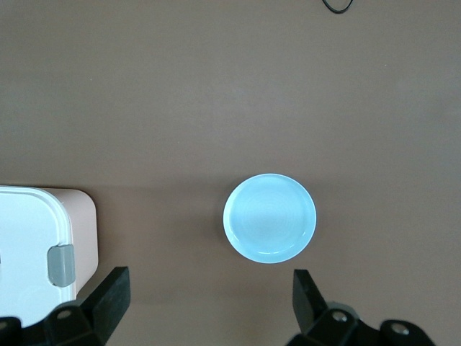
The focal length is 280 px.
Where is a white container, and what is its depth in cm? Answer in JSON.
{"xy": [48, 238], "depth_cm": 42.6}
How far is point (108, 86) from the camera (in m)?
0.549
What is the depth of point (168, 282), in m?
0.598
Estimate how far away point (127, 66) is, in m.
0.544
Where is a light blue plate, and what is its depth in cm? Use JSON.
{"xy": [269, 210], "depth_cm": 56.6}
